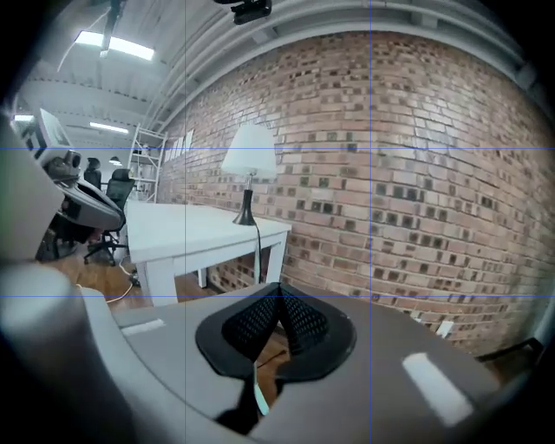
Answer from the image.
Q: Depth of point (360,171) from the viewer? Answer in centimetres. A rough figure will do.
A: 52 centimeters
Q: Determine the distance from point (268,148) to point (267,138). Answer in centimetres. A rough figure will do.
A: 4 centimeters
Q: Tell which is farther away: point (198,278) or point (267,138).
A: Point (198,278)
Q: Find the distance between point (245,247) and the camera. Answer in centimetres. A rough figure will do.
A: 40 centimeters
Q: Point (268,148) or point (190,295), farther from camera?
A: Point (190,295)
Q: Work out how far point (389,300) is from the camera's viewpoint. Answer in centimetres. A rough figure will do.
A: 45 centimeters
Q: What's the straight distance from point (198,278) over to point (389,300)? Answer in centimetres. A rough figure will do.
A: 156 centimeters
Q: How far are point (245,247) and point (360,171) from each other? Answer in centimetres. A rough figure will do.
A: 57 centimeters
